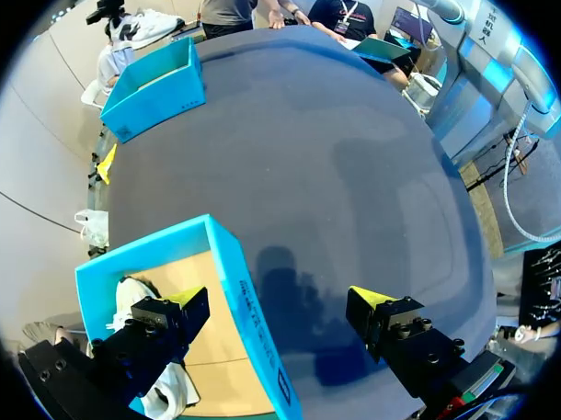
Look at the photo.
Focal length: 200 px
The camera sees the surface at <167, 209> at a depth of 0.365 m.
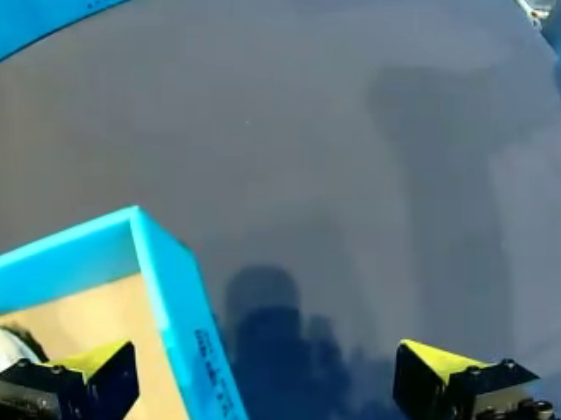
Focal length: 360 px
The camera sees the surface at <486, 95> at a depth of 0.411 m.
